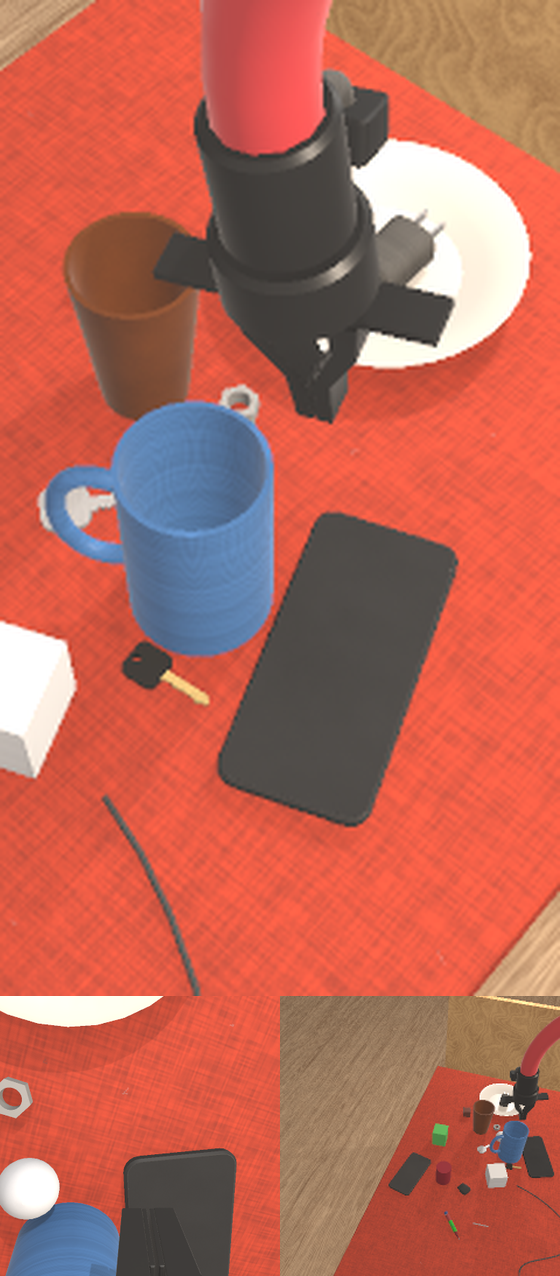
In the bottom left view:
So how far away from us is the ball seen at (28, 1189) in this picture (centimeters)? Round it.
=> 16 centimeters
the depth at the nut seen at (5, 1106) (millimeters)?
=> 167 millimeters
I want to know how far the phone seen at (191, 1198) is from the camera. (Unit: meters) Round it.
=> 0.21 meters
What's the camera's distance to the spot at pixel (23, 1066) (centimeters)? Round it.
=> 17 centimeters
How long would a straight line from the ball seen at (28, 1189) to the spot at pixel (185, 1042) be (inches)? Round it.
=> 5 inches
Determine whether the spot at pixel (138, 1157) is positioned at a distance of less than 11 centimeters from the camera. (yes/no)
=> no
